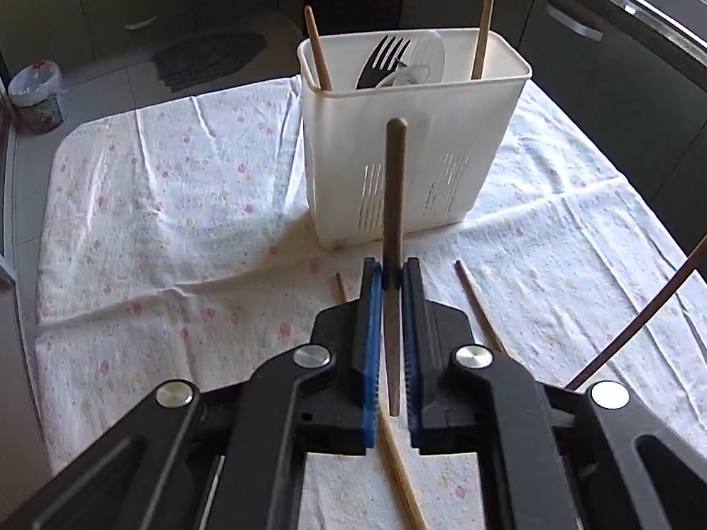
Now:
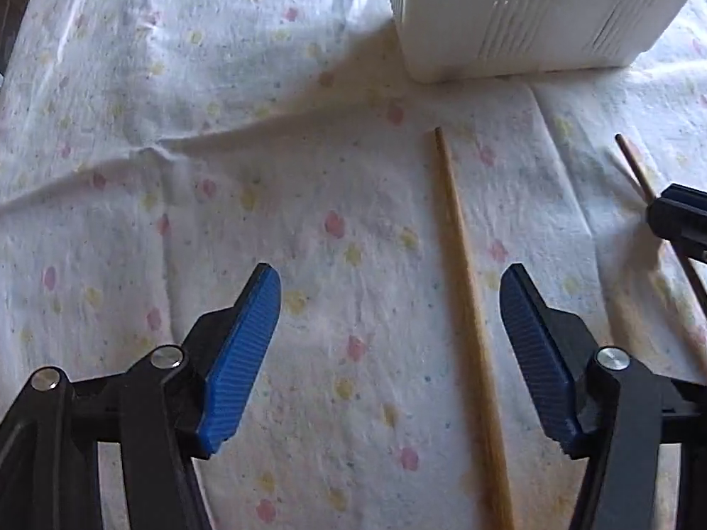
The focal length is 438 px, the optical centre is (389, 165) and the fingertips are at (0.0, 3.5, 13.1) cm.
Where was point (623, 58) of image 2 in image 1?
[455, 216]
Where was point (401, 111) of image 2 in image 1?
[317, 265]
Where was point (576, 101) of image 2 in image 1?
[423, 247]
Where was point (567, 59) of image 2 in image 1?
[412, 224]
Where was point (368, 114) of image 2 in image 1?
[299, 268]
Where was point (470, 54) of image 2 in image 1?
[353, 231]
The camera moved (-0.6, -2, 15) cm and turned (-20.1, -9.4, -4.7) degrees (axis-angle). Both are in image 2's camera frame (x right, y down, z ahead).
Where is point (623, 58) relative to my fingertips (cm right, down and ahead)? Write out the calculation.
In image 1: (455, 216)
Lens distortion: too large to triangulate
Estimated depth: about 20.4 cm
Right of the camera: about 12.5 cm
Down from the camera: about -5.7 cm
From the fingertips = (right, down, depth) - fingertips = (12.5, -5.7, 20.4) - (0.0, 3.5, 13.1) = (12.5, -9.2, 7.3) cm
Is that point where the fingertips would close? no
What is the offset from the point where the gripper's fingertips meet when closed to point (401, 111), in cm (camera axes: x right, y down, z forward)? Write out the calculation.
In image 1: (317, 265)
Lens distortion: too large to triangulate
Estimated depth: about 19.7 cm
Right of the camera = (x - centre x) * depth / focal length = (401 - 389) * 19.7 / 438 = 0.5 cm
Down from the camera = (y - centre y) * depth / focal length = (111 - 165) * 19.7 / 438 = -2.4 cm
From the fingertips = (right, down, depth) - fingertips = (0.5, -2.4, 19.7) - (0.0, 3.5, 13.1) = (0.5, -5.9, 6.6) cm
Is that point where the fingertips would close? no
